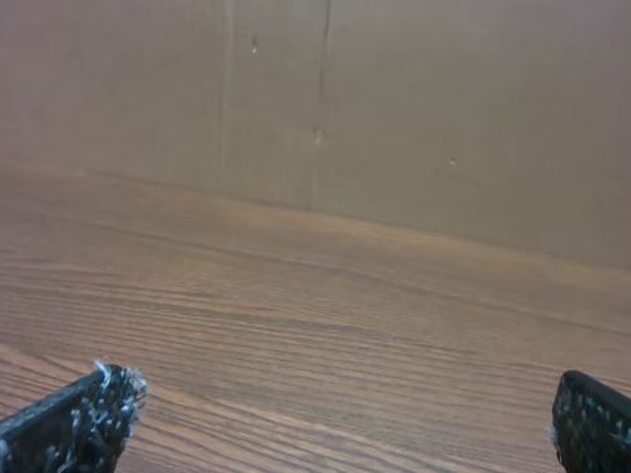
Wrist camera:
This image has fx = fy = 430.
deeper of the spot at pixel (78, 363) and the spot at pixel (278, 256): spot at pixel (278, 256)
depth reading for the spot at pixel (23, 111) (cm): 73.5
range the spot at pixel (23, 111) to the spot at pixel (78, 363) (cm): 57.3
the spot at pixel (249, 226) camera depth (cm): 59.7
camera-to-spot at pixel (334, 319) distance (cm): 42.2
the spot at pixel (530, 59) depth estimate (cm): 50.0
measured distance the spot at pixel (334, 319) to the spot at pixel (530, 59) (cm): 39.4
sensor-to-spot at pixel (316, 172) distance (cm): 64.1
